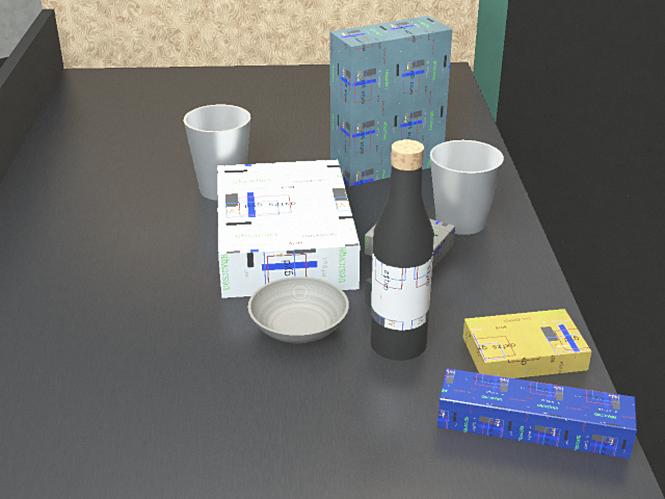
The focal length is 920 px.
The distance between the lens and the bottle located at (402, 261) is 35.2 inches.
The vector from the box located at (387, 93) to the point at (222, 259) has a length of 14.0 inches.
Seen from the camera, of the point at (461, 112) and the box located at (387, 93) the further one is the point at (461, 112).
When the cup located at (464, 189) and the point at (645, 410) are compared by camera distance, the farther is the point at (645, 410).
The picture puts the point at (338, 45) at a depth of 47.4 inches.
